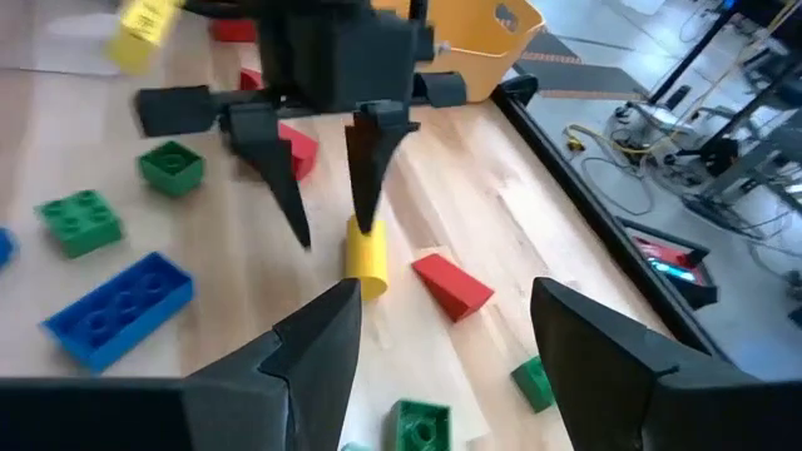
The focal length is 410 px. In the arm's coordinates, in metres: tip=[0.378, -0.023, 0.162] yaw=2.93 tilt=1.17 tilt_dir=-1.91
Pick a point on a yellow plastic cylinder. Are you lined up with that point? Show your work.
Yellow plastic cylinder: at (366, 246)
Where the gripper would land if lowered straight down: below the image
Gap right in the image: about -0.003 m
Gap up in the image: about 0.134 m
Image right, in the arm's axes = (cos(yaw), sin(yaw)) = (cos(2.93), sin(2.93)) = (-0.978, 0.210)
Image up, in the arm's axes = (-sin(yaw), cos(yaw)) = (-0.210, -0.978)
Move = gap right * image right + gap up * image up = -0.003 * (-0.978, 0.210) + 0.134 * (-0.210, -0.978) = (-0.025, -0.132) m
Target = tip + move = (0.378, -0.023) + (-0.025, -0.132) = (0.353, -0.155) m
Length of the move = sqrt((-0.025)^2 + (-0.132)^2) = 0.134 m
Lined up (within 0.02 m)? 0.134 >= 0.02, so no
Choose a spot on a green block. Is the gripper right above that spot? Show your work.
Green block: at (82, 221)
Where the gripper would land if lowered straight down: below the image
Gap right in the image: about -0.179 m
Gap up in the image: about 0.112 m
Image right, in the arm's axes = (cos(yaw), sin(yaw)) = (cos(2.93), sin(2.93)) = (-0.978, 0.210)
Image up, in the arm's axes = (-sin(yaw), cos(yaw)) = (-0.210, -0.978)
Move = gap right * image right + gap up * image up = -0.179 * (-0.978, 0.210) + 0.112 * (-0.210, -0.978) = (0.152, -0.147) m
Target = tip + move = (0.378, -0.023) + (0.152, -0.147) = (0.530, -0.170) m
Length of the move = sqrt(0.152^2 + (-0.147)^2) = 0.211 m
Lined up (within 0.02 m)? 0.211 >= 0.02, so no
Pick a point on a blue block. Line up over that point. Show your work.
Blue block: at (98, 327)
Where the gripper would land if lowered straight down: below the image
Gap right in the image: about -0.139 m
Gap up in the image: about 0.048 m
Image right, in the arm's axes = (cos(yaw), sin(yaw)) = (cos(2.93), sin(2.93)) = (-0.978, 0.210)
Image up, in the arm's axes = (-sin(yaw), cos(yaw)) = (-0.210, -0.978)
Move = gap right * image right + gap up * image up = -0.139 * (-0.978, 0.210) + 0.048 * (-0.210, -0.978) = (0.126, -0.076) m
Target = tip + move = (0.378, -0.023) + (0.126, -0.076) = (0.504, -0.099) m
Length of the move = sqrt(0.126^2 + (-0.076)^2) = 0.147 m
Lined up before moving (within 0.02 m)? 0.147 >= 0.02, so no
